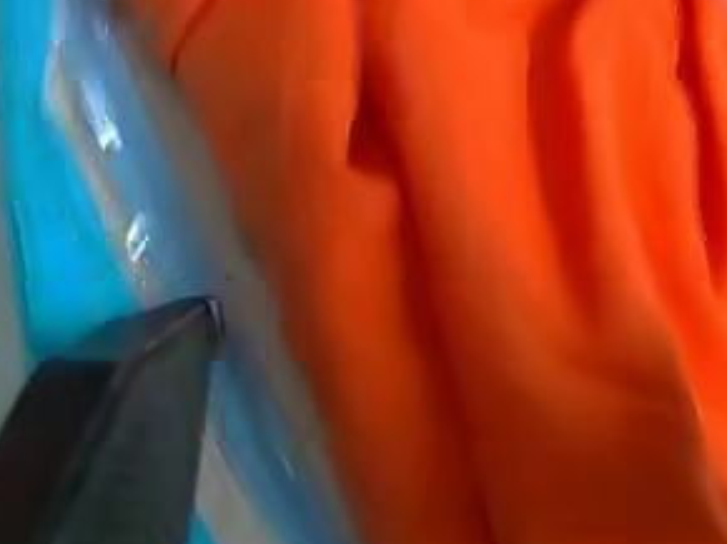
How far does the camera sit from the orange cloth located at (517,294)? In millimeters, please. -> roughly 100 millimeters
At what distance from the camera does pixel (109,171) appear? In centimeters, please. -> roughly 10.0 centimeters
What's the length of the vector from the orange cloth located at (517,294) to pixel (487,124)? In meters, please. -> roughly 0.019 meters
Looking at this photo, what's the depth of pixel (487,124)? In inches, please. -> roughly 4.2 inches
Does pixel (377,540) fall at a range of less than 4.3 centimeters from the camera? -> no
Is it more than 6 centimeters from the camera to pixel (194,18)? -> yes
